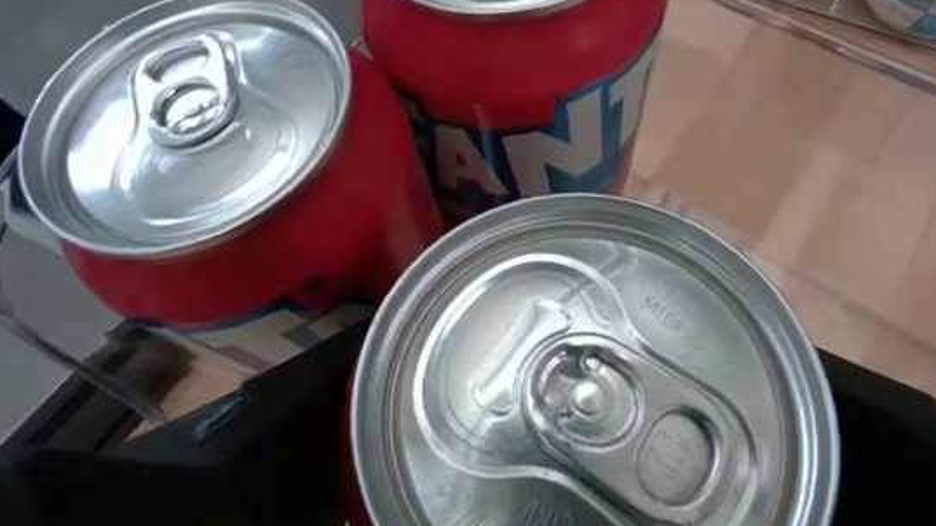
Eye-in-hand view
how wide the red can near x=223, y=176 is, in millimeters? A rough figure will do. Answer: Somewhere near 59 mm.
